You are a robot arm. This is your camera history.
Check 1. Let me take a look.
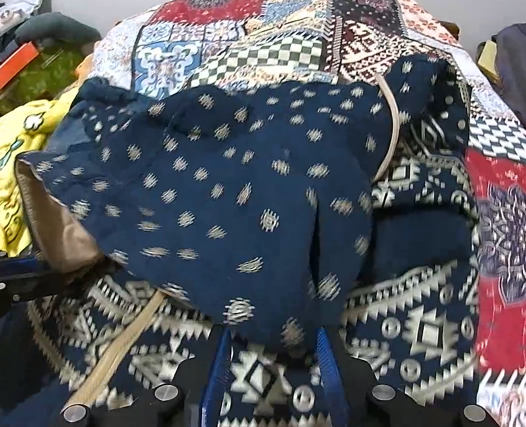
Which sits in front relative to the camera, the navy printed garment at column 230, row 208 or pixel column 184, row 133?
navy printed garment at column 230, row 208

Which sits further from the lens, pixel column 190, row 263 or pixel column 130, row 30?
pixel column 130, row 30

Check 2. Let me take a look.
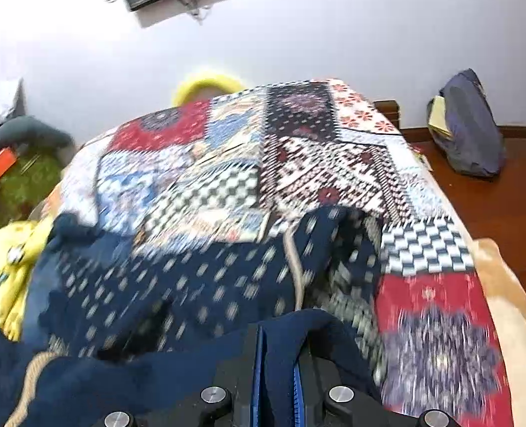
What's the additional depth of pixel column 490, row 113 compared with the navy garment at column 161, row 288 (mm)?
748

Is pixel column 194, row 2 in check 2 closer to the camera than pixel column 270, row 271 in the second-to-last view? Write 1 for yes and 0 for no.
0

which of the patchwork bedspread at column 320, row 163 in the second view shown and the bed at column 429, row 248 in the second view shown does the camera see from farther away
patchwork bedspread

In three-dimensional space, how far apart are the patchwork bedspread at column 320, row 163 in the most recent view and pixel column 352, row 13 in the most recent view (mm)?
972

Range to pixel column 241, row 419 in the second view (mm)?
62

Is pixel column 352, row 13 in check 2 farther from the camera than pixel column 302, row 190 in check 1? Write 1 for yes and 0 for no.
1

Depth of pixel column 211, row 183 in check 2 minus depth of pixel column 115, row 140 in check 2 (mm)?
-188

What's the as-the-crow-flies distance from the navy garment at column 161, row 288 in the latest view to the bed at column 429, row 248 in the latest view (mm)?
289

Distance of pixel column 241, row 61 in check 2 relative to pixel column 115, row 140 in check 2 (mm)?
798

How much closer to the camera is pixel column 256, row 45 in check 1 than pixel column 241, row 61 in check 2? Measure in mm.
826

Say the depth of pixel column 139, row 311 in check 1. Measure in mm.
187

